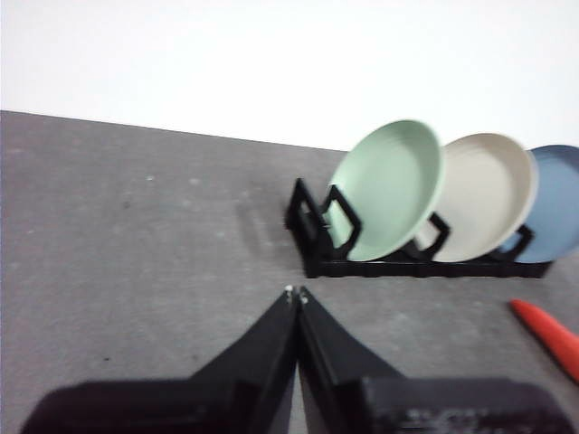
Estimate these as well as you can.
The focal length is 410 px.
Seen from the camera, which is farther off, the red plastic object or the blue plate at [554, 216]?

The blue plate

